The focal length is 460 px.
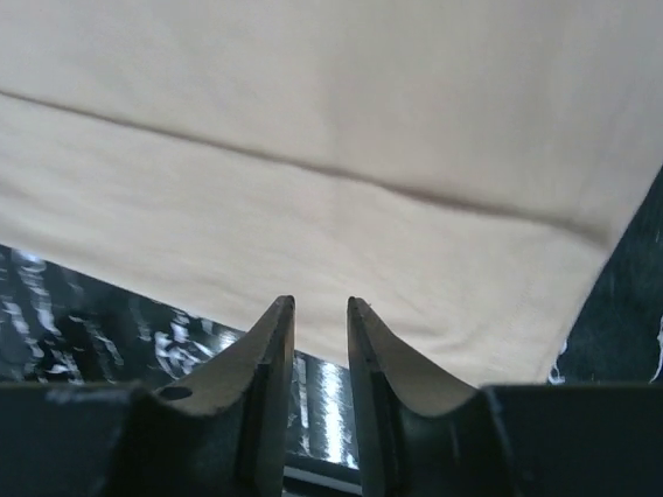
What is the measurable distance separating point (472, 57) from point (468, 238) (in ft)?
0.260

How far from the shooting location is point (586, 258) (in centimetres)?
20.3

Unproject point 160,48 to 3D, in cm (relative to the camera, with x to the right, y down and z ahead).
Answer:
(-8.4, -9.8, 22.0)

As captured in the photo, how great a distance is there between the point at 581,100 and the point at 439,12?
0.065m

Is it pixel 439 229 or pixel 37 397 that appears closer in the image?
pixel 37 397

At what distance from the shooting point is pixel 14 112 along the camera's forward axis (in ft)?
0.869

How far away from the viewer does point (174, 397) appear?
71mm

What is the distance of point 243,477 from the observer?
67 mm

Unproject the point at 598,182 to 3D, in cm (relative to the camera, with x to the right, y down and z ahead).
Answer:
(11.0, -2.7, 18.8)

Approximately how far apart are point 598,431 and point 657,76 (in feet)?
0.605

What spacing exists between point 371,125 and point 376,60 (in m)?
0.028

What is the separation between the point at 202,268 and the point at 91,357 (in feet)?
0.490

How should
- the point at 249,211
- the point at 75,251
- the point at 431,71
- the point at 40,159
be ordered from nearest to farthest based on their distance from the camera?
the point at 431,71, the point at 249,211, the point at 40,159, the point at 75,251

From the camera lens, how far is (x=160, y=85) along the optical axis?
0.229 metres

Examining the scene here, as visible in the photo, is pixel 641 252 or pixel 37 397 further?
pixel 641 252

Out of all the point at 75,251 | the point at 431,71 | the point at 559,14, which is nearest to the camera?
the point at 559,14

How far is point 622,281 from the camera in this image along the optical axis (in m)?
0.203

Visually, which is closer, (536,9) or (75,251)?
(536,9)

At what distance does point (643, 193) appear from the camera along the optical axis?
7.29 inches

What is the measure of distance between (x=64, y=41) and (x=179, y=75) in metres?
0.070

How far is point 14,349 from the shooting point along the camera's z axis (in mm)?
377

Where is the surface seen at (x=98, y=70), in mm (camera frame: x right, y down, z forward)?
(-122, -94, 236)

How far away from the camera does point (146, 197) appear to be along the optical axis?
264mm
